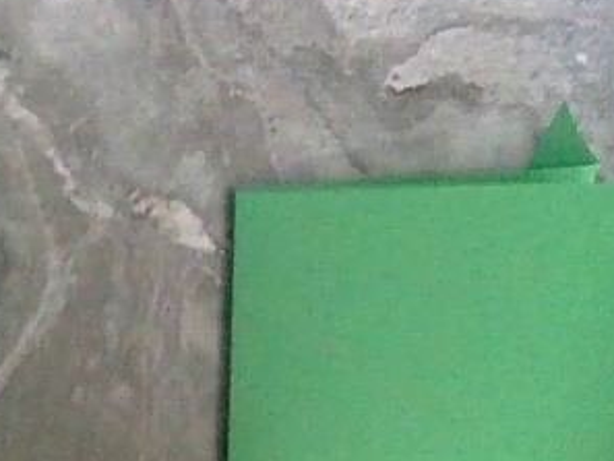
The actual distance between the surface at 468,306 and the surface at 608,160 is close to 67 millimeters.
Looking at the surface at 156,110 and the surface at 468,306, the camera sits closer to the surface at 156,110.
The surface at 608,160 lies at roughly 151 millimeters from the camera.
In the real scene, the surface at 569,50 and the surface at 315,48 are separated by 61 millimeters, point to point.
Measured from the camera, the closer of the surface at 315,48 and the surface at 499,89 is the surface at 315,48.
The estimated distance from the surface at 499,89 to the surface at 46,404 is 78 millimeters.
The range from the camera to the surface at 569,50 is 133 millimeters.
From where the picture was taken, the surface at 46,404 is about 70 millimeters away.
